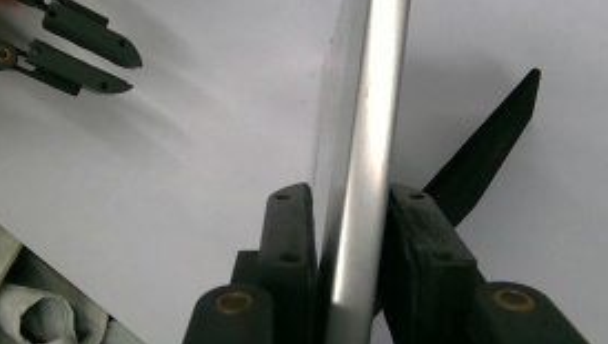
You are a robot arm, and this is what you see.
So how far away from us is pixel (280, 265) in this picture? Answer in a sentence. The camera sees pixel (280, 265) at a depth of 7.5 cm.
